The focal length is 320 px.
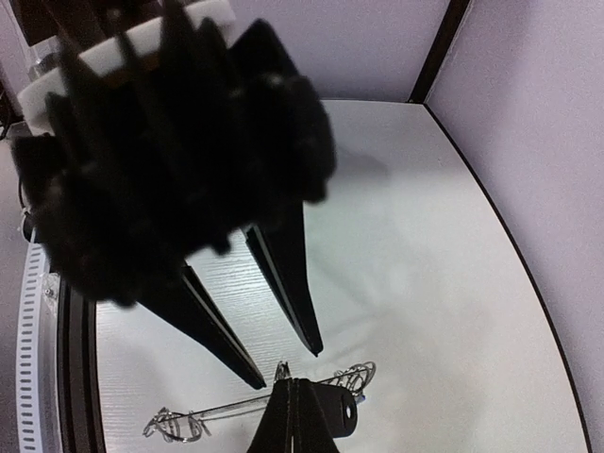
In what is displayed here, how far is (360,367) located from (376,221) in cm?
23.0

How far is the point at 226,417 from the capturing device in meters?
0.316

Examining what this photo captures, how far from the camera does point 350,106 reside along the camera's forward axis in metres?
0.672

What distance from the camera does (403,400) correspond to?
350 mm

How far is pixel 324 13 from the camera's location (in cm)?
57.0

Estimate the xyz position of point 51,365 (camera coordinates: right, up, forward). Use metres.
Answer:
(-0.306, -0.175, 0.303)

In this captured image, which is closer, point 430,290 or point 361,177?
point 430,290

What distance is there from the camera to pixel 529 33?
425 millimetres

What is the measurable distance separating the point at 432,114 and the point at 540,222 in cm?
39.8

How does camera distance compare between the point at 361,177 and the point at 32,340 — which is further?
the point at 361,177

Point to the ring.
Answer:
(222, 411)

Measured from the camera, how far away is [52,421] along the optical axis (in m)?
0.265

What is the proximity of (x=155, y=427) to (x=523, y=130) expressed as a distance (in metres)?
0.754

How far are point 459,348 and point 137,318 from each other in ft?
1.429

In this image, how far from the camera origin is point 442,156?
2.056 ft

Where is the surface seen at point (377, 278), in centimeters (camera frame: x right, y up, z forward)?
(11.9, -7.3, 44.3)

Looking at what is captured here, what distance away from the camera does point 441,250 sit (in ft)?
1.597

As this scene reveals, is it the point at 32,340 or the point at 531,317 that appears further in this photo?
the point at 531,317
